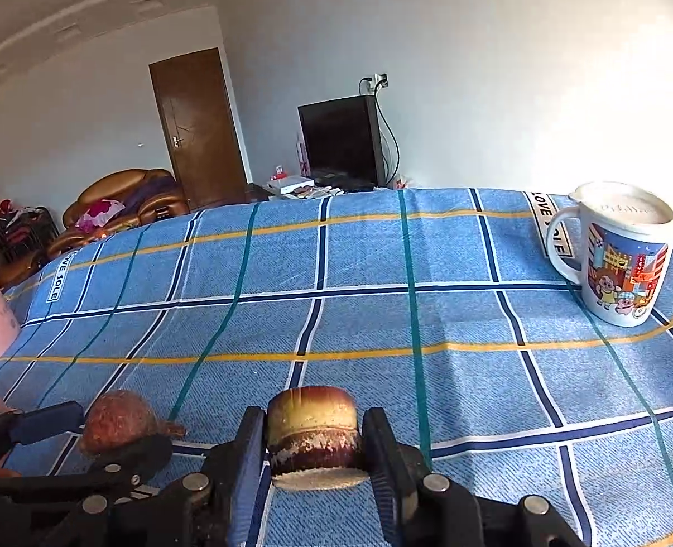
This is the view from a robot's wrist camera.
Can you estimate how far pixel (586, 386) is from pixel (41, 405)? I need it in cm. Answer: Best guess: 42.3 cm.
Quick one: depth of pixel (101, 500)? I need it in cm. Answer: About 5.3 cm from the camera.
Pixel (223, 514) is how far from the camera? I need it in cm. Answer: The depth is 6.0 cm.
